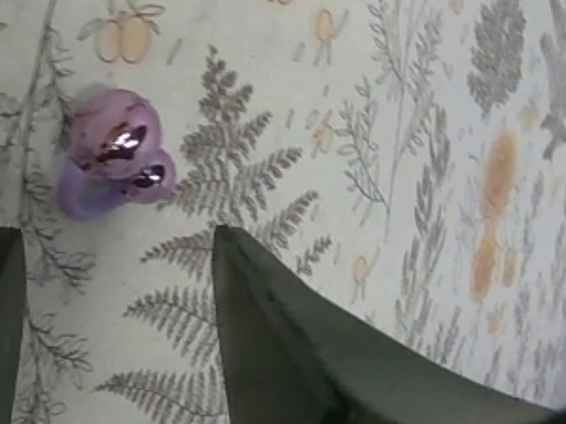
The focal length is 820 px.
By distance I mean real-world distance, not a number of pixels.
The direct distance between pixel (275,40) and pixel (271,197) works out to 4 centimeters.
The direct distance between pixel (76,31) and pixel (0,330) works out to 7 centimeters.
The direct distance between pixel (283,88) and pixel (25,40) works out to 9 centimeters.
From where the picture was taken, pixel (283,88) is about 22 centimeters away.
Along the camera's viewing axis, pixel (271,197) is 23 centimeters out.
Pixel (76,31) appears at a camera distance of 16 centimeters.
